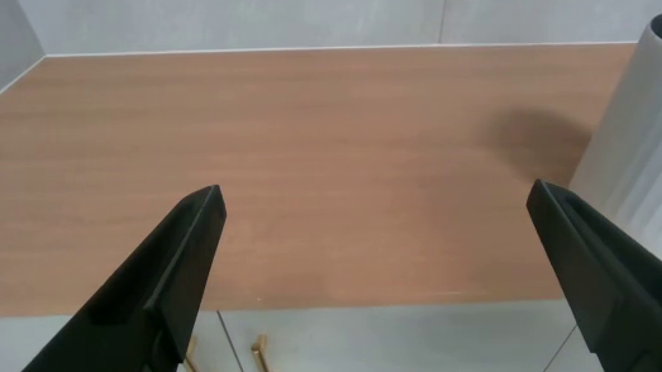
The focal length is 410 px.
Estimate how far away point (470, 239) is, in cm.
43.6
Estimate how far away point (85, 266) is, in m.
0.404
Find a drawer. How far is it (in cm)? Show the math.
Position in the image: (387, 366)
Endpoints: (245, 371), (550, 361)
Size in the image = √((550 - 245)² + (371 - 361)²) = 305 px
Real size ≈ 38.4 cm
Distance from the camera = focal length · real size / size in the image = 410 · 38.4 / 305 = 51.6 cm
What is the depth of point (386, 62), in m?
0.768
